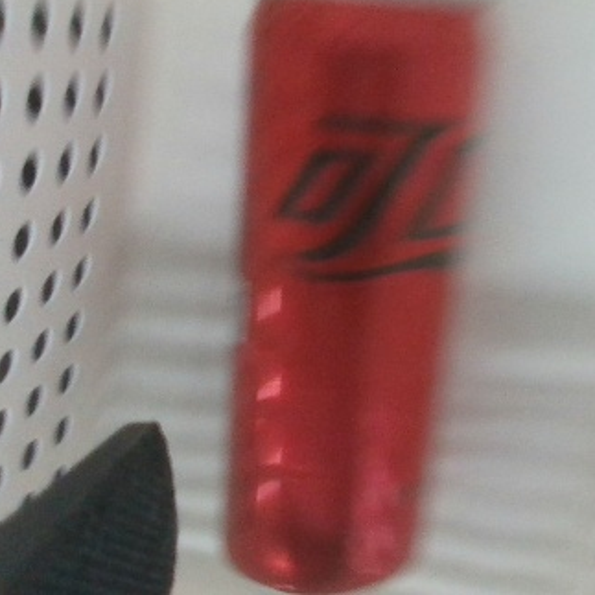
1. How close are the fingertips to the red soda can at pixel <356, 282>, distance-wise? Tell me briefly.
The red soda can at pixel <356, 282> lies roughly 8.2 centimetres from the fingertips.
